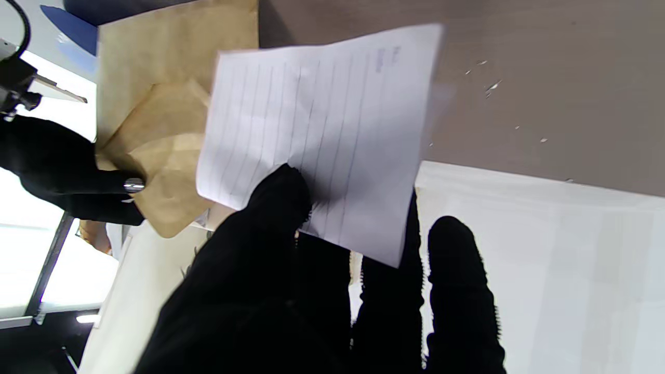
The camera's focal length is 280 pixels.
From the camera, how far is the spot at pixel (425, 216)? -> 49.8cm
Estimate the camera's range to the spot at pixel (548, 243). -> 39.6cm
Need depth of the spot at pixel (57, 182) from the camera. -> 23.0cm
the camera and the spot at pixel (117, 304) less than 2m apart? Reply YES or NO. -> YES
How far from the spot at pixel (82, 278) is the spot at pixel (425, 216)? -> 352.8cm
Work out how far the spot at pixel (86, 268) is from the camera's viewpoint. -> 276.3cm
